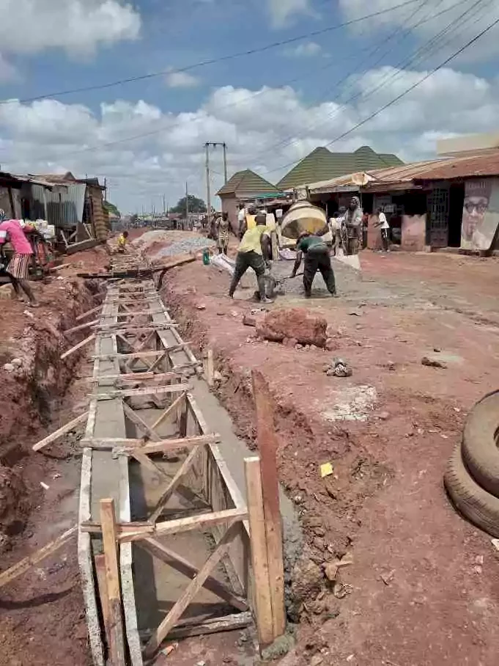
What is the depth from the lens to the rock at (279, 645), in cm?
384.8
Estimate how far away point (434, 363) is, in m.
6.207
